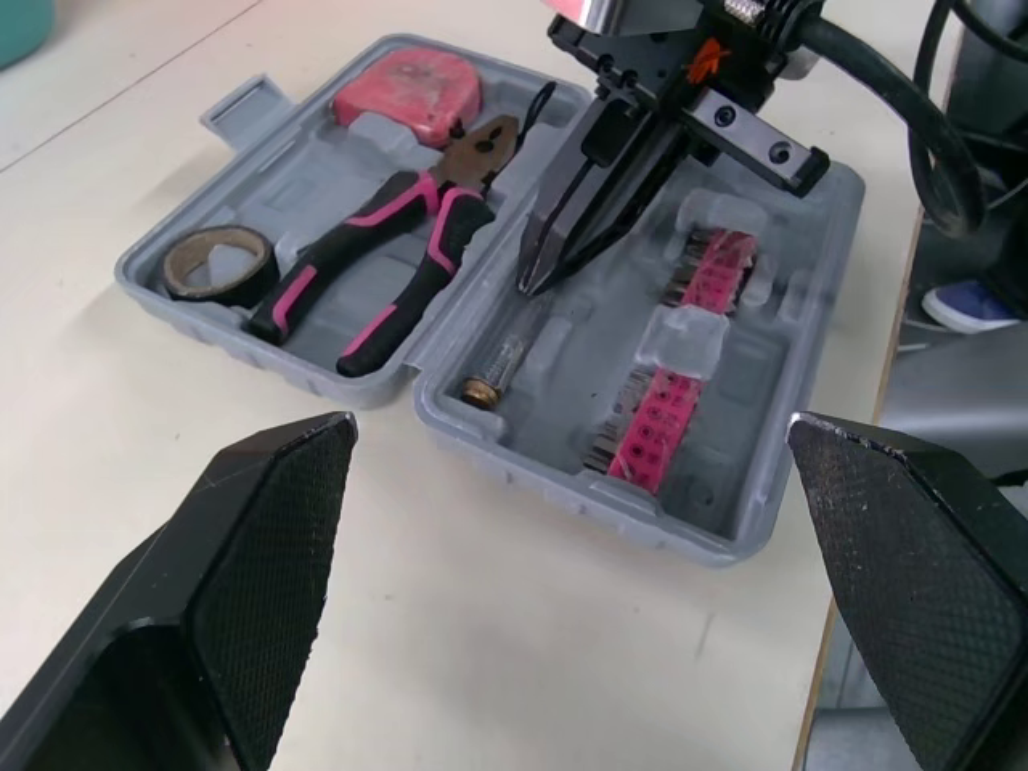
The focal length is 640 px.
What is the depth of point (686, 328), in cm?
23.1
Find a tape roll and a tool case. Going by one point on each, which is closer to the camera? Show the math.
Tape roll: pixel (244, 289), depth: about 24.1 cm
Tool case: pixel (301, 172), depth: about 28.2 cm
Comparison: 24.1 < 28.2
Closer to the camera: tape roll
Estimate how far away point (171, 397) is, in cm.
22.2
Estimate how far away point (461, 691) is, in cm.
17.6
